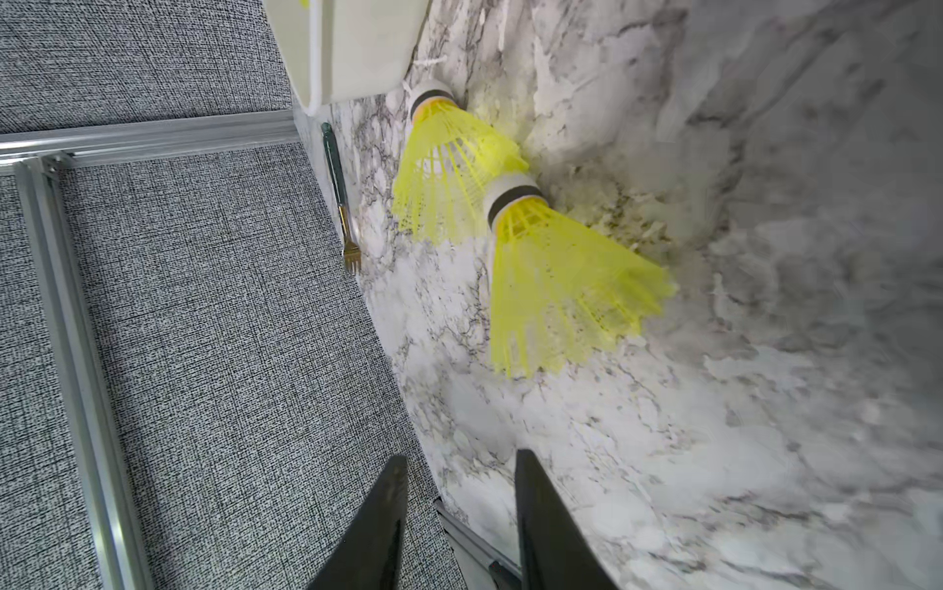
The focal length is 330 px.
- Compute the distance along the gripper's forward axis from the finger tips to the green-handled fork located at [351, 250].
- About 39.5 centimetres.
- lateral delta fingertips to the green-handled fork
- Left 16.3 centimetres.
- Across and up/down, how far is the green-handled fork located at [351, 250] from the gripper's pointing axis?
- Left 16.3 centimetres, down 8.6 centimetres.
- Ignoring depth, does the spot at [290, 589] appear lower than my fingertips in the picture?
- Yes.
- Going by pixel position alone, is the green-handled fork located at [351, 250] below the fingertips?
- No.
